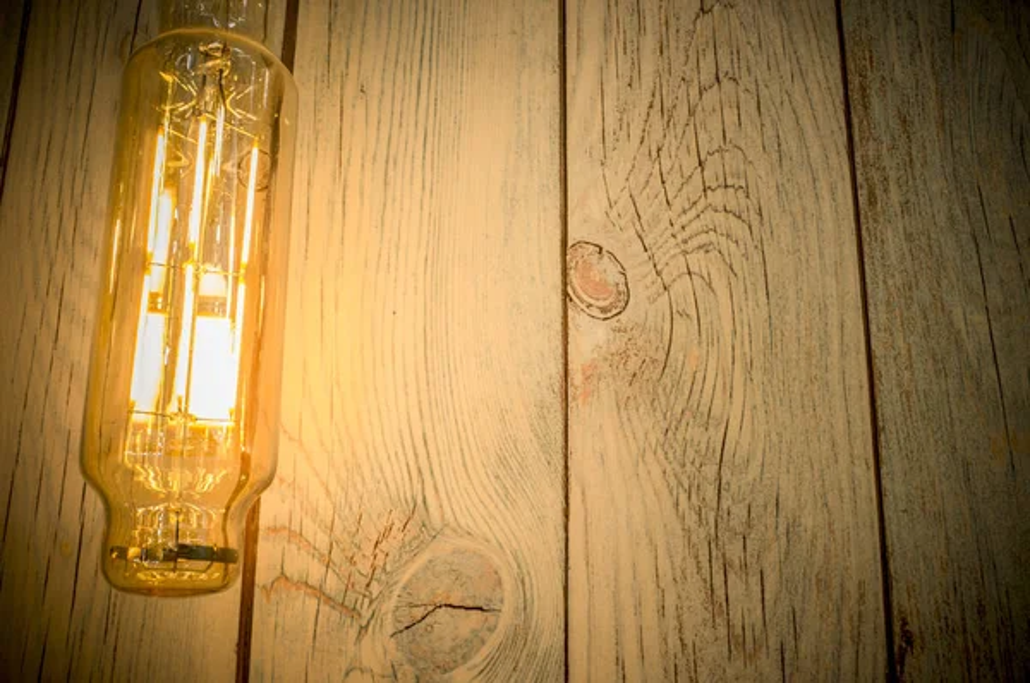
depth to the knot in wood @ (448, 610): 34.9 cm
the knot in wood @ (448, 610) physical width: 3.7 cm
